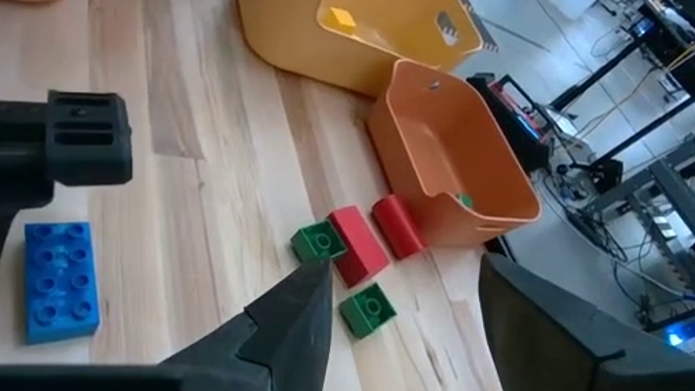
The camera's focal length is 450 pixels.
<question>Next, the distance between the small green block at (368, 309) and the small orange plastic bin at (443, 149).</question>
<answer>Approximately 29 centimeters.</answer>
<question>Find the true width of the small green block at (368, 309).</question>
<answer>Approximately 4 centimeters.</answer>
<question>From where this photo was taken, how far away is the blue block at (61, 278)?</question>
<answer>Approximately 24 centimeters.</answer>
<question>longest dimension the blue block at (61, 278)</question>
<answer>Approximately 6 centimeters.</answer>
